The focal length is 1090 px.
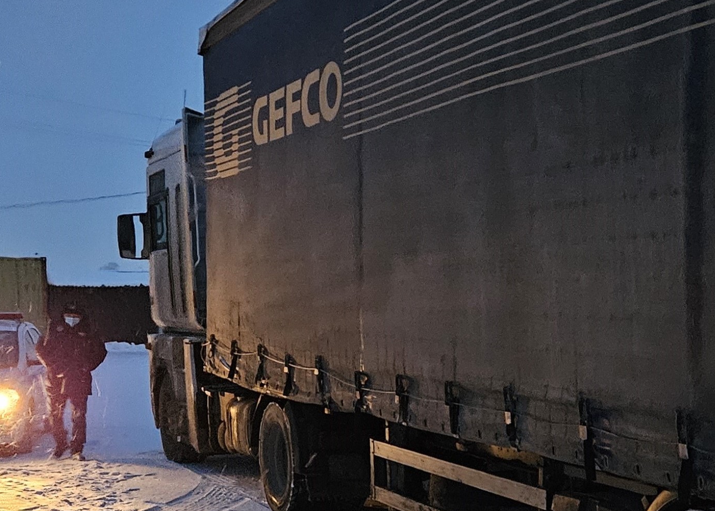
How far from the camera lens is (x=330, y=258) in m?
7.20

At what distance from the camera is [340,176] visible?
23.2 ft

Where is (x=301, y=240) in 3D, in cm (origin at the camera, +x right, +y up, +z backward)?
(-39, 10, -769)

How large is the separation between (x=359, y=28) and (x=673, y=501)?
3.69 meters

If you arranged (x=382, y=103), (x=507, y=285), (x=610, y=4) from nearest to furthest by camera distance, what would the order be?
(x=610, y=4) < (x=507, y=285) < (x=382, y=103)

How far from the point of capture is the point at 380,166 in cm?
649

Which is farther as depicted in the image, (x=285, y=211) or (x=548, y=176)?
(x=285, y=211)

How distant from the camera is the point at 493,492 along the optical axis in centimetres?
559

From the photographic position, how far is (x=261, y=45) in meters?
8.46

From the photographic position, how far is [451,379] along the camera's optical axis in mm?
5593

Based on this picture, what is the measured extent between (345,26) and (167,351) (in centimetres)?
582

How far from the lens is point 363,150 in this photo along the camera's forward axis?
6.72m

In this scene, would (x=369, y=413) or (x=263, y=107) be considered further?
(x=263, y=107)

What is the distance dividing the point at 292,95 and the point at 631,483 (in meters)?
4.32

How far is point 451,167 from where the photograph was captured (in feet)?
18.5

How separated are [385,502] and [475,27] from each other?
3.17 m

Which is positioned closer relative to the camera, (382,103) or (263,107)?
(382,103)

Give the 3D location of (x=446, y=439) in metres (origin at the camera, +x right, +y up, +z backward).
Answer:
(0.51, -1.06, -6.28)

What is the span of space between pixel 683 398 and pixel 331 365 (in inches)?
140

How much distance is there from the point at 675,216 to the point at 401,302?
2.47 metres

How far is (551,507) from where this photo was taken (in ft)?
16.8

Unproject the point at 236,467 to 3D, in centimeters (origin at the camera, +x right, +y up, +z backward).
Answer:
(-127, -223, -1149)

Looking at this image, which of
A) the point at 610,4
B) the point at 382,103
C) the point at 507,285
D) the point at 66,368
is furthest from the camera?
the point at 66,368
